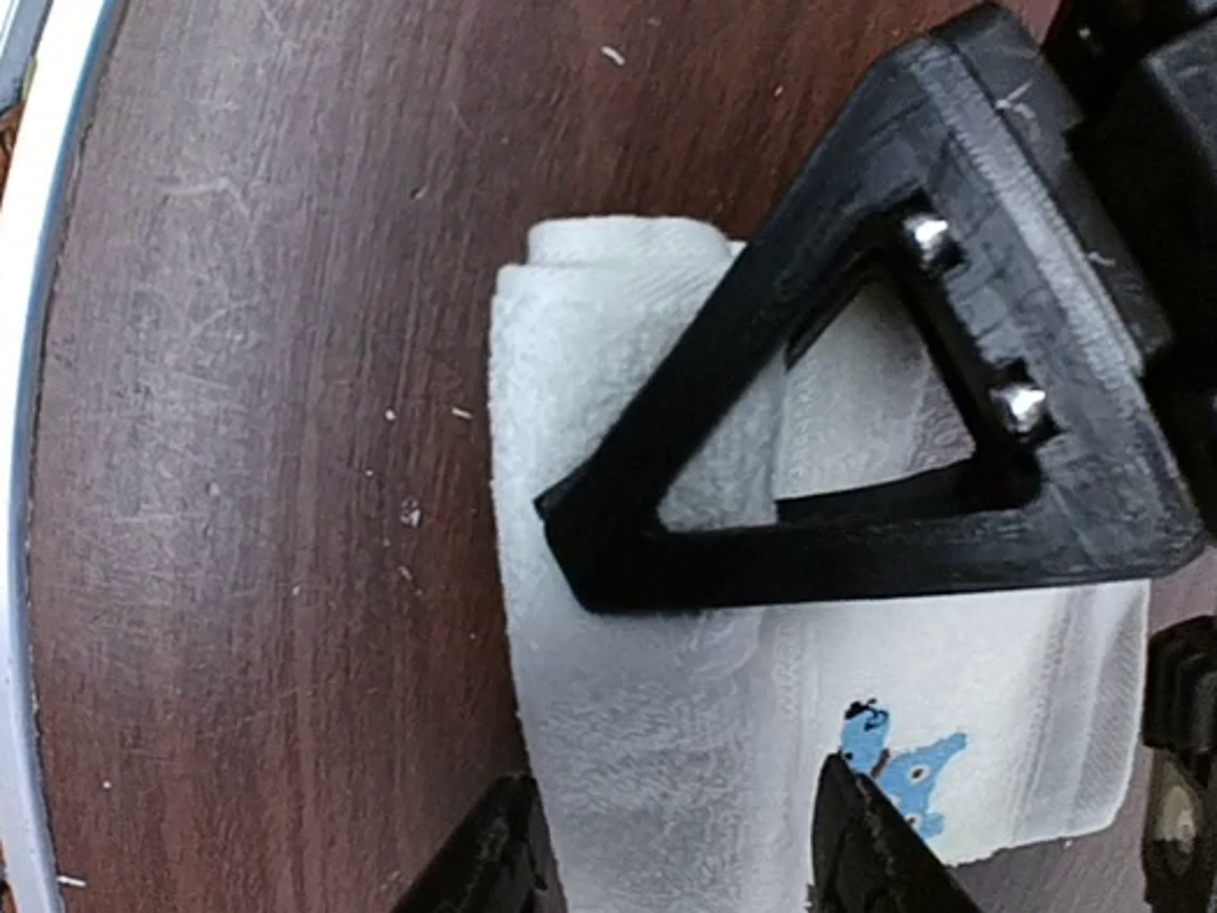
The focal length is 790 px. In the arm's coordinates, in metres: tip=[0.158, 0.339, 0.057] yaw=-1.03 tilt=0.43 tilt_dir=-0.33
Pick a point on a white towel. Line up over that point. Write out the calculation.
White towel: at (683, 732)
Spot straight below the gripper: (639, 739)
Offset right in the picture ≈ 0.007 m
Offset up in the picture ≈ -0.001 m
Picture right, in the arm's axes = (cos(yaw), sin(yaw)) = (cos(-1.03), sin(-1.03)) = (0.515, -0.857)
Picture up, in the arm's axes = (-sin(yaw), cos(yaw)) = (0.857, 0.515)
Move = offset right × picture right + offset up × picture up = 0.007 × (0.515, -0.857) + (-0.001) × (0.857, 0.515) = (0.003, -0.007) m
Goal = tip + move = (0.158, 0.339) + (0.003, -0.007) = (0.161, 0.332) m
Length of the move = √(0.003² + (-0.007)²) = 0.008 m
Lined up to begin with (within 0.02 m)? 0.008 < 0.02, so yes
